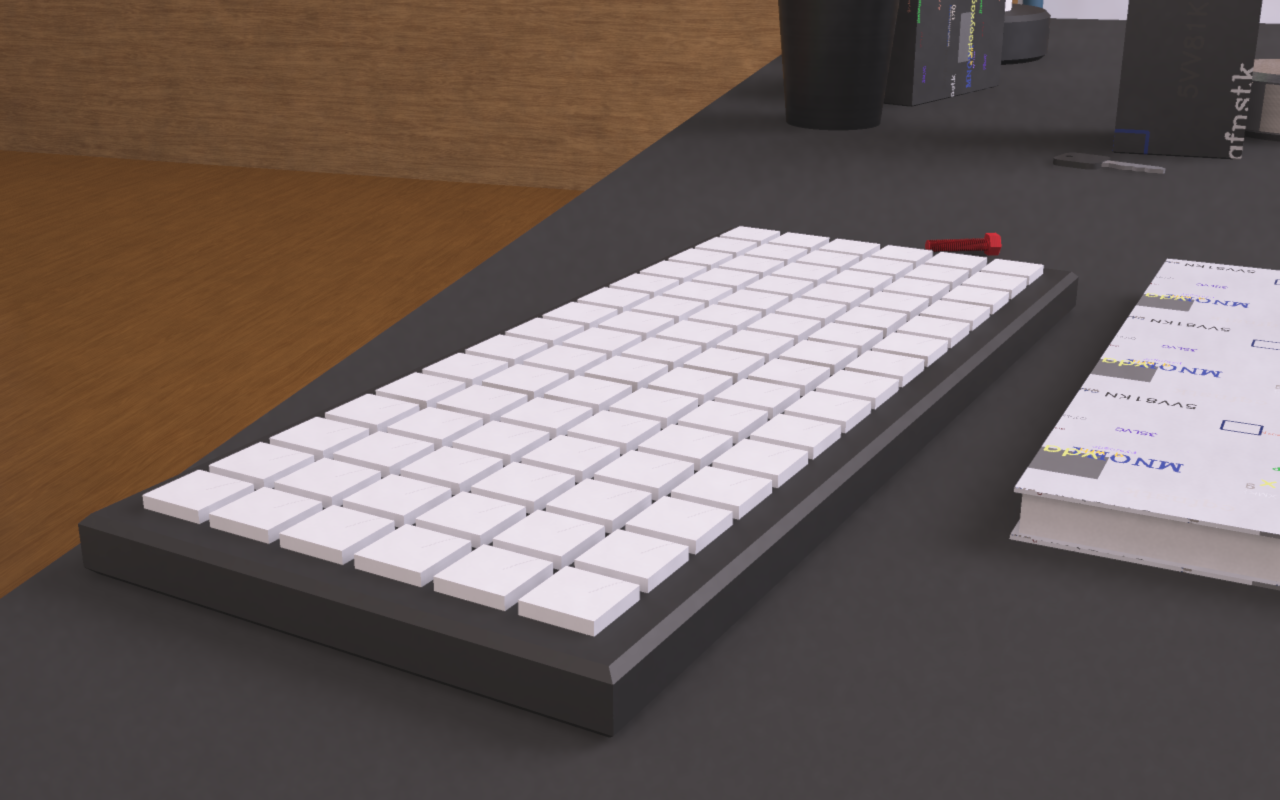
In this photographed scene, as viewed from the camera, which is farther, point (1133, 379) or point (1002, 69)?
point (1002, 69)

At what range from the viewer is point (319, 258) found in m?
3.48

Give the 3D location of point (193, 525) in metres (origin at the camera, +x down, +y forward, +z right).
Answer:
(0.026, 0.306, -0.091)

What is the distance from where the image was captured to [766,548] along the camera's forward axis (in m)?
0.30

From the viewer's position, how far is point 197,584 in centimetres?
29.8

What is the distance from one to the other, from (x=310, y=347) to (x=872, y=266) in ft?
8.06

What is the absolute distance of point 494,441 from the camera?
0.34 metres

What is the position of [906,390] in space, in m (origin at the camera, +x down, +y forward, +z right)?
(-0.002, 0.384, 0.068)

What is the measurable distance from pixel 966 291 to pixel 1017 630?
18.7cm

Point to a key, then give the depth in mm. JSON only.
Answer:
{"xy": [1100, 163], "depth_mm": 732}

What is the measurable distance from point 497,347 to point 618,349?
3.3 cm

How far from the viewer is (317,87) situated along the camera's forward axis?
4354 millimetres

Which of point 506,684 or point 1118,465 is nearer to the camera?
point 506,684

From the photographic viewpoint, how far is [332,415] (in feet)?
1.18

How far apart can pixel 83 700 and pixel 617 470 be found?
117mm

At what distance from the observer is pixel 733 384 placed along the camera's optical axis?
388 mm

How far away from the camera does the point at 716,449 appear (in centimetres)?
33.9

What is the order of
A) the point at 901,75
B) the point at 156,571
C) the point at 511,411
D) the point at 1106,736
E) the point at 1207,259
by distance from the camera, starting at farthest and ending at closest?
the point at 901,75
the point at 1207,259
the point at 511,411
the point at 156,571
the point at 1106,736
